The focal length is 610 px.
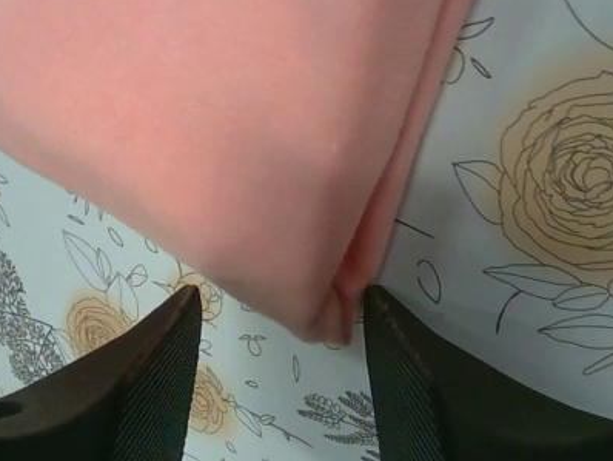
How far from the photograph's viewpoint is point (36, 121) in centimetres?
15.7

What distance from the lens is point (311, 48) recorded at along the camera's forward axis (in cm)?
11.9

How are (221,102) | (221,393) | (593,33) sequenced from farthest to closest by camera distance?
(221,393) → (221,102) → (593,33)

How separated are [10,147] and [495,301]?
0.461ft

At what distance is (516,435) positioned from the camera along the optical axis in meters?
0.062

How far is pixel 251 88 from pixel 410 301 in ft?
0.207

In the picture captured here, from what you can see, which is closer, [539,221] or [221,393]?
[539,221]

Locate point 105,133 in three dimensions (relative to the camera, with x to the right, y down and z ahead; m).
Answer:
(-0.050, -0.024, 0.148)

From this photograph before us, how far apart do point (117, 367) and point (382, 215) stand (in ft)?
0.233

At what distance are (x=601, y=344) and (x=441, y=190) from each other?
0.046 meters

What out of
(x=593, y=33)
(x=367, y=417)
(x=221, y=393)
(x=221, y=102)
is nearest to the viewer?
(x=593, y=33)

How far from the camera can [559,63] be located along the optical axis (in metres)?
0.115

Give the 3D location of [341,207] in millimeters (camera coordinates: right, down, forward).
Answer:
(7, -5, 129)

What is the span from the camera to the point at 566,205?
0.123m

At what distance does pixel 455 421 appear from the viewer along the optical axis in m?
0.071

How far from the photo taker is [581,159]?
0.118 meters

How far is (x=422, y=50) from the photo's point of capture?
0.118 metres

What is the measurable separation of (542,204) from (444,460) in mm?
70

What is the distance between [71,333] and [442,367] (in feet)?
0.567

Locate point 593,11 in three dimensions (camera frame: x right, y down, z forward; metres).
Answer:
(0.052, -0.039, 0.109)

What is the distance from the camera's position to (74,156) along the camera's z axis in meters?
0.154

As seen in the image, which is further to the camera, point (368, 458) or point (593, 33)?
point (368, 458)
